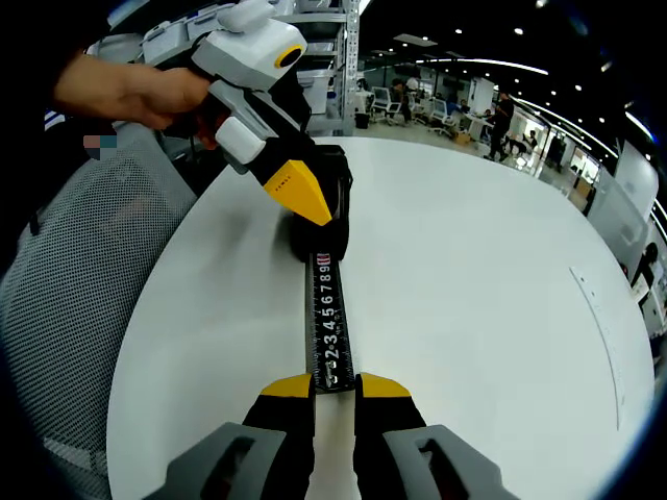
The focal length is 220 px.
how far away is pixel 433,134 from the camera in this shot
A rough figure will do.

335 centimeters.

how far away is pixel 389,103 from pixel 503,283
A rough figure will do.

441 centimeters.

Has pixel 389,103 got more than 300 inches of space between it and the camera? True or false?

False.

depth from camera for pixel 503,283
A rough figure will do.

18 centimeters.

